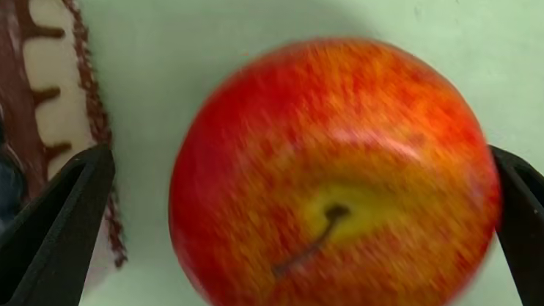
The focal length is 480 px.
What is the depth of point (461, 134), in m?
0.090
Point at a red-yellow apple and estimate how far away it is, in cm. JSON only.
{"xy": [334, 181], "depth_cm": 8.7}
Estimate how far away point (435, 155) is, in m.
0.087
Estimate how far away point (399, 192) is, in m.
0.087
